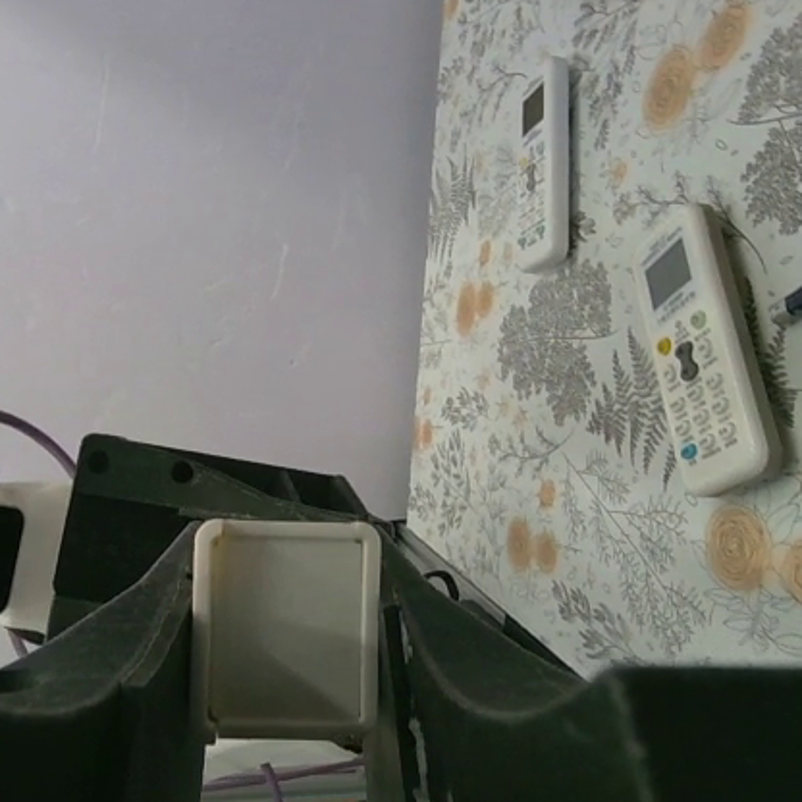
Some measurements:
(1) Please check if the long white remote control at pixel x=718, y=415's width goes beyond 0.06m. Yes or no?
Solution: no
